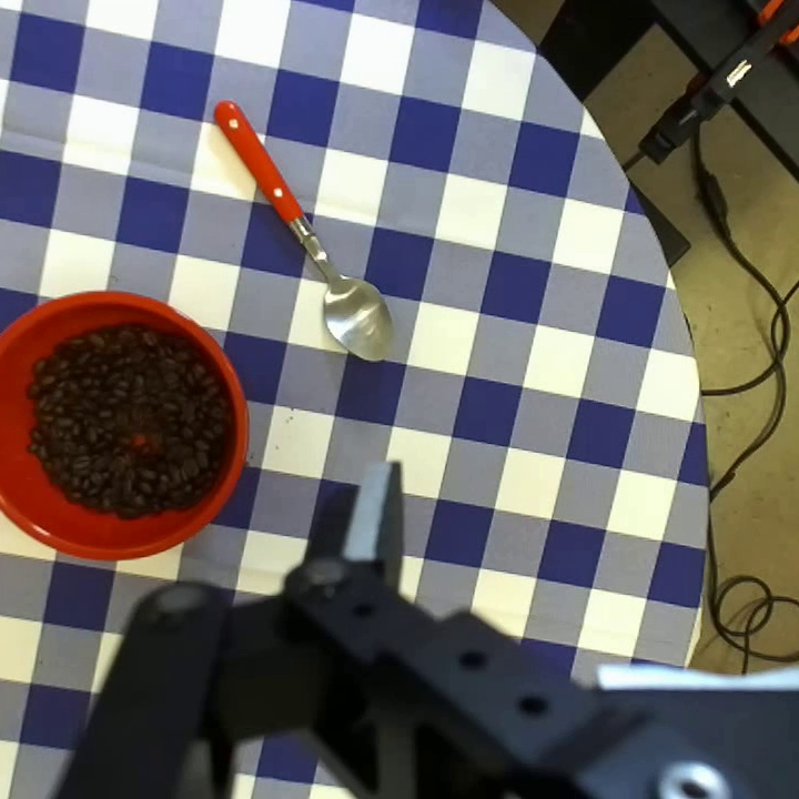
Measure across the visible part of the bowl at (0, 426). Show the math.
True span: about 16.1 cm
Edge pixels: (107, 291), (107, 560)
Span in the image = 560 - 291 = 269 px
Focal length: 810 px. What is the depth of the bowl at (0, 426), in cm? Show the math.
Depth = focal length * true span / span in the image = 810 * 16.1 / 269 = 48.5 cm
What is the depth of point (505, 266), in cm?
55.0
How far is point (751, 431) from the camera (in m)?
1.403
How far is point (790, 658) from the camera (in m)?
1.452
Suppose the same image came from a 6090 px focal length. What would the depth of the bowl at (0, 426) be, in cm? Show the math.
Depth = focal length * true span / span in the image = 6090 * 16.1 / 269 = 364.5 cm
